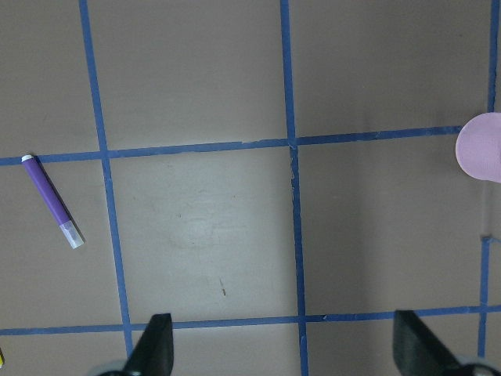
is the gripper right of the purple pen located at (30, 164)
Yes
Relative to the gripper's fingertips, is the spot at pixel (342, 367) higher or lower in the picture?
Lower
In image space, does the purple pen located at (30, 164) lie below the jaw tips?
No
